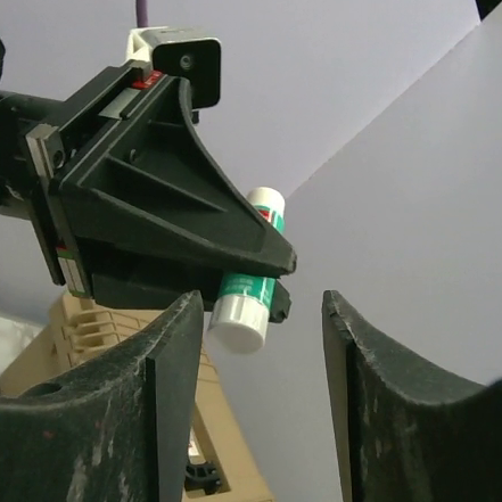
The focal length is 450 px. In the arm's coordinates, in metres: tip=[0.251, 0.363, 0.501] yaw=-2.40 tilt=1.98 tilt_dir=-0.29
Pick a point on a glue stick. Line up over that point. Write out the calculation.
Glue stick: at (239, 317)
Going straight down, the gripper lands at: (254, 308)
Offset right in the image: about -0.002 m
Offset up in the image: about -0.005 m
Image right, in the arm's axes = (cos(yaw), sin(yaw)) = (cos(-2.40), sin(-2.40)) = (-0.737, -0.675)
Image up, in the arm's axes = (-sin(yaw), cos(yaw)) = (0.675, -0.737)
Move = offset right * image right + offset up * image up = -0.002 * (-0.737, -0.675) + (-0.005) * (0.675, -0.737) = (-0.002, 0.005) m
New position = tip + move = (0.251, 0.363) + (-0.002, 0.005) = (0.249, 0.368) m
Distance to move = sqrt((-0.002)^2 + 0.005^2) = 0.005 m
Lined up before moving (within 0.02 m)? 0.005 < 0.02, so yes
